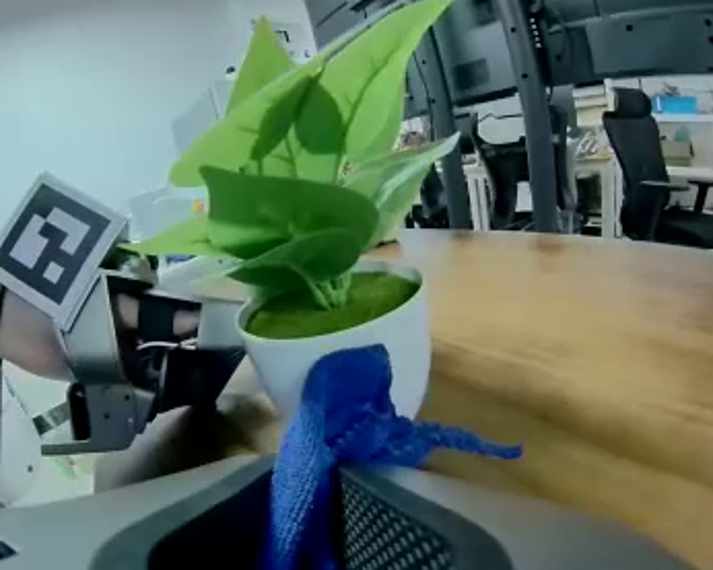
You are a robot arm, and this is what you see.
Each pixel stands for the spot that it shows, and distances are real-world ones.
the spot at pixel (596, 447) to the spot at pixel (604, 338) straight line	4.1 inches
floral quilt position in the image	Not in this picture
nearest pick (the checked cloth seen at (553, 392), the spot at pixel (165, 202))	Not in frame
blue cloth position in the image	(316, 507)
